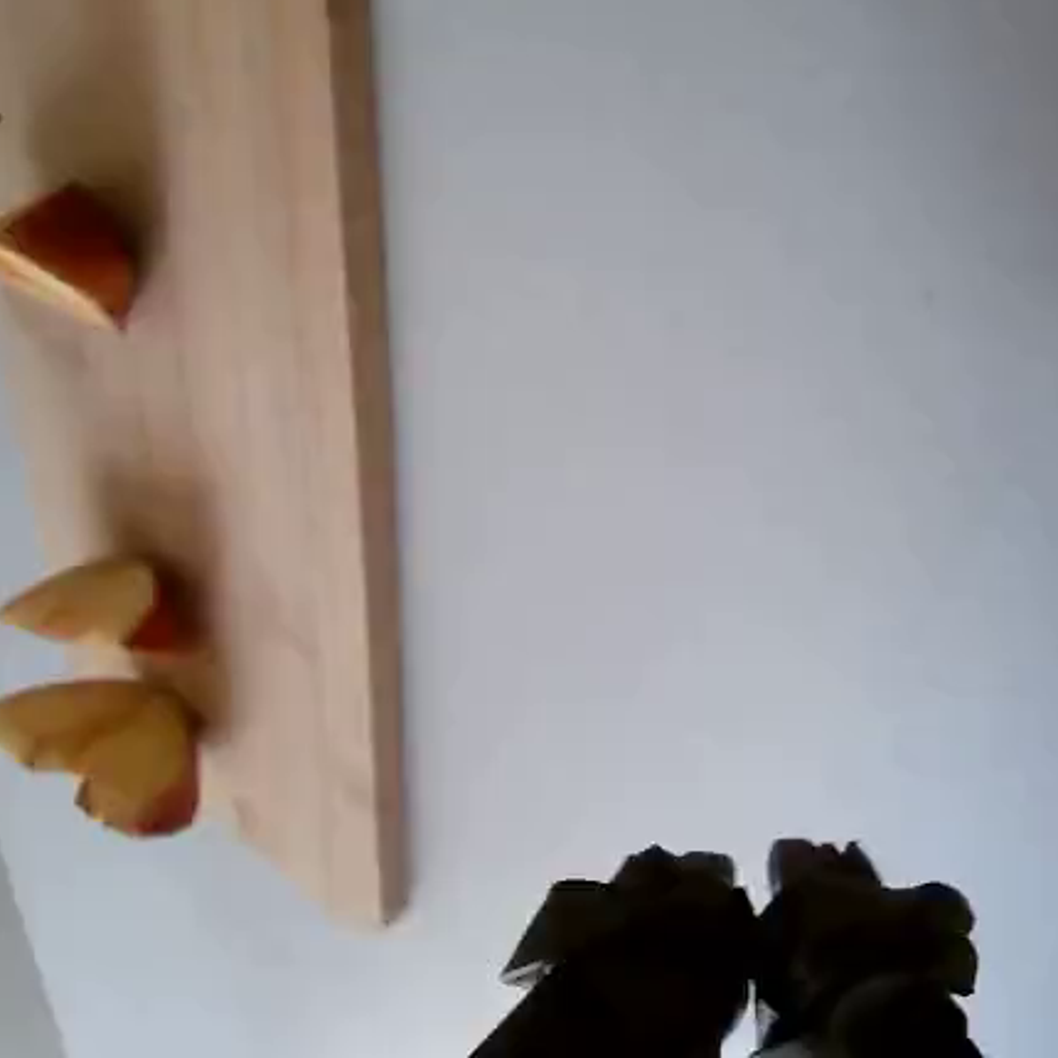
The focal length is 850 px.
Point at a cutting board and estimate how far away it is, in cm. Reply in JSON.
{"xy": [146, 50], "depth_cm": 16.4}
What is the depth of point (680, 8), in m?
0.12
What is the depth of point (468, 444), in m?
0.17
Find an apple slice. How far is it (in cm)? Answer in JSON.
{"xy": [60, 247], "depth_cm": 17.6}
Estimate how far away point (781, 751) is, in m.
0.15
